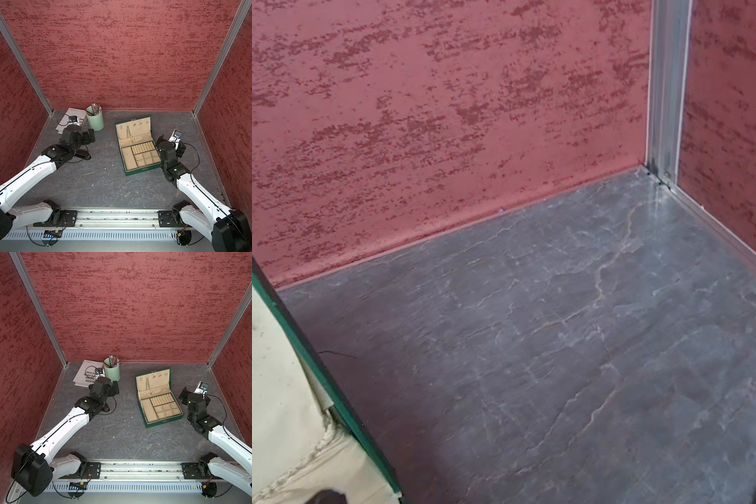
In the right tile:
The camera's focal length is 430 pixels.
Operator: Distance from the spot at pixel (524, 118) to the spot at pixel (532, 157) in mm? Return JSON.
Robot: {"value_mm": 51}
Operator: How far do you reckon the spot at pixel (361, 133) is from the spot at pixel (731, 445) in mm? Return JSON.
Robot: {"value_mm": 448}
Operator: Could you check if the spot at pixel (361, 133) is closer to the camera than 200 mm? Return JSON.
Robot: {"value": false}
Operator: Which has the lower depth value, the spot at pixel (731, 445) or the spot at pixel (391, 127)? Return JSON.
Robot: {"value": "spot at pixel (731, 445)"}
Operator: Depth of the spot at pixel (260, 241) from the viewer in mm? Return JSON.
Robot: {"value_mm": 519}
Operator: So how far away from us is the spot at pixel (436, 53) in this picture in mm? Return JSON.
Robot: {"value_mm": 465}
Operator: What's the camera depth reading for the spot at pixel (532, 157) in mm? Return JSON.
Robot: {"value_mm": 564}
